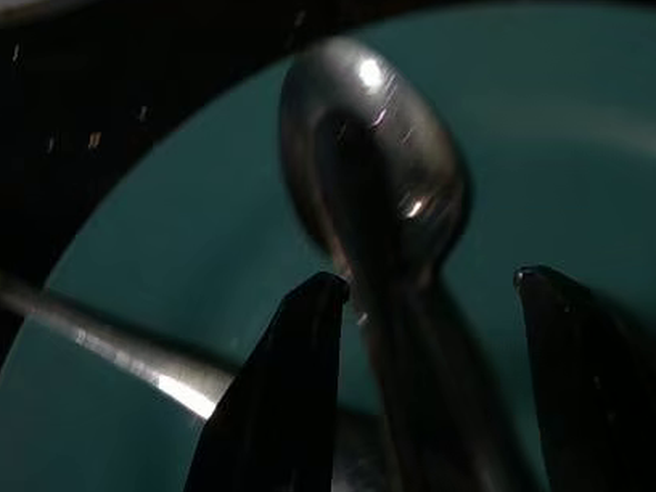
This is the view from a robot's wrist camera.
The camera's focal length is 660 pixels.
Q: What distance is the metal spoon at (367, 169) from the camera at? Answer in a sentence.
A: The scene depth at the metal spoon at (367, 169) is 0.142m.
Q: depth from camera for point (4, 159)
Answer in a sentence.
A: Looking through the camera, point (4, 159) is about 0.207m away.
Q: closer one? point (468, 68) / point (561, 283)
Answer in a sentence.
A: For point (468, 68) versus point (561, 283), closer to the camera is point (561, 283).
Q: Depth of point (216, 158) from the viewer? Answer in a sentence.
A: Point (216, 158) has a depth from the camera of 0.158m.
Q: Distance of point (140, 192) from the lens? Answer in a sentence.
A: Seen from the camera, point (140, 192) lies at a depth of 0.154m.
Q: For this image, determine the depth of point (113, 323). Answer in a sentence.
A: In this image, the depth of point (113, 323) is roughly 0.142m.
Q: What's the distance to point (49, 396) from the camera position? Answer in a sentence.
A: The photo places point (49, 396) at a depth of 0.136m.
